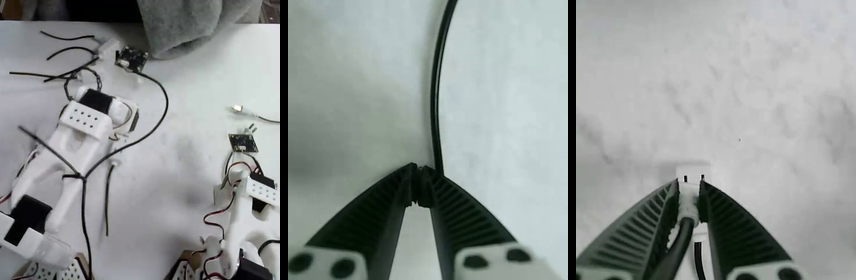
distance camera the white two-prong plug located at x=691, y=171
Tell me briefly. Depth: 20.5 cm.
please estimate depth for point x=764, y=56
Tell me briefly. Approximately 20.9 cm.
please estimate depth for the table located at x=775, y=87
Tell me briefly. Somewhere near 20.9 cm.
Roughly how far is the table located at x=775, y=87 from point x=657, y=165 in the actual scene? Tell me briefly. About 11.1 cm apart.
